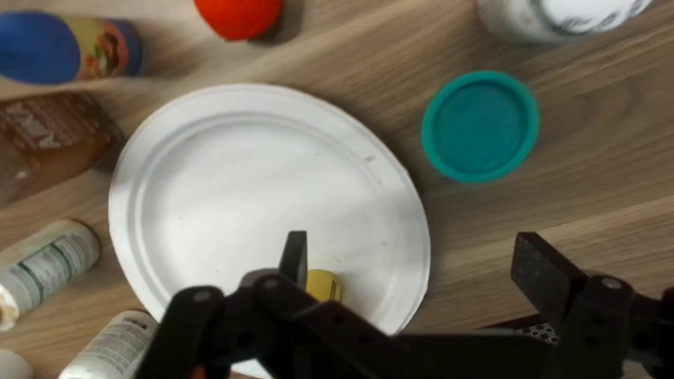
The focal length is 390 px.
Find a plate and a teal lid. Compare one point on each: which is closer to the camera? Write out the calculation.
Plate: at (251, 165), depth ~ 25.2 cm
Teal lid: at (481, 117), depth ~ 17.5 cm
Comparison: 17.5 < 25.2
Closer to the camera: teal lid
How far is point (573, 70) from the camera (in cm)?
21.0
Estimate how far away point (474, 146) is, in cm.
18.1
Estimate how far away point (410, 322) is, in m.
0.29
